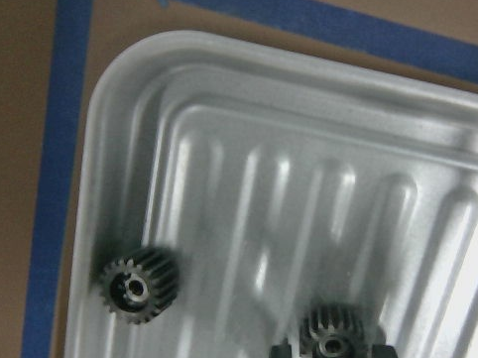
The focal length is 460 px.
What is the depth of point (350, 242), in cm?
14.4
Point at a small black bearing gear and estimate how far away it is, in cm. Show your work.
Position in the image: (333, 349)
Edge pixels: (299, 342), (364, 342)
Apparent size = 364 - 299 = 65 px
Real size ≈ 2.0 cm
Distance from the camera = focal length * real size / apparent size = 460 * 2.0 / 65 = 14.2 cm
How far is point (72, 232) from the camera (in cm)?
14.7
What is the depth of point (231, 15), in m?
0.13
